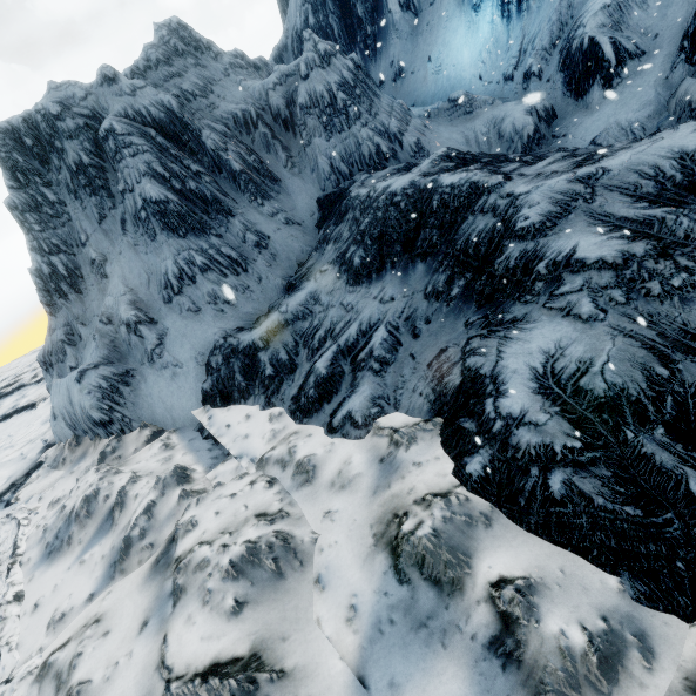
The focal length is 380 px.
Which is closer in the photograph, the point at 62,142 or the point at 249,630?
the point at 249,630

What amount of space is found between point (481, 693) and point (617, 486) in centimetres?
286

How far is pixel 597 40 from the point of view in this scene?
13.4 metres

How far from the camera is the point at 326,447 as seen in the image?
8130mm

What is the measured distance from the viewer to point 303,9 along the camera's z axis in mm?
26784

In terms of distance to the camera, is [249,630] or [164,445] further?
[164,445]

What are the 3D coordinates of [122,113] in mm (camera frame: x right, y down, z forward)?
(-8931, -9301, 14699)

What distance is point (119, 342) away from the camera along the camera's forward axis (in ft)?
45.4

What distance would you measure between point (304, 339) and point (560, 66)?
15.8 meters

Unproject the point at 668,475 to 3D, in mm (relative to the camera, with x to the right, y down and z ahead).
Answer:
(3846, 1535, 4569)

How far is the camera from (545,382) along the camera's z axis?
221 inches

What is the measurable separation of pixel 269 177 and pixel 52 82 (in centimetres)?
978

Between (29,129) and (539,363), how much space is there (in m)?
20.4

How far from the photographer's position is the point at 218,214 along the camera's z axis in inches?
584

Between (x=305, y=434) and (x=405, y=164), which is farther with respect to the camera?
(x=405, y=164)

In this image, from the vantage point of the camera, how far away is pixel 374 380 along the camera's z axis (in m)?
8.61

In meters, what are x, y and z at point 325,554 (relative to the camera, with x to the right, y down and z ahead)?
(-0.38, 3.49, 6.38)

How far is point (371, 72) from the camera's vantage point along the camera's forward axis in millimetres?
25400

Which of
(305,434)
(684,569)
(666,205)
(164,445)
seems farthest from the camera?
(164,445)

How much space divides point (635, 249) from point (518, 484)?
4.11 metres

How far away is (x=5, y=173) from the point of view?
14958 mm

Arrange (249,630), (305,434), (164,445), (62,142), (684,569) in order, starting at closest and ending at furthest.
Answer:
(684,569) < (249,630) < (305,434) < (164,445) < (62,142)

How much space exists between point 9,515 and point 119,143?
13.2 meters
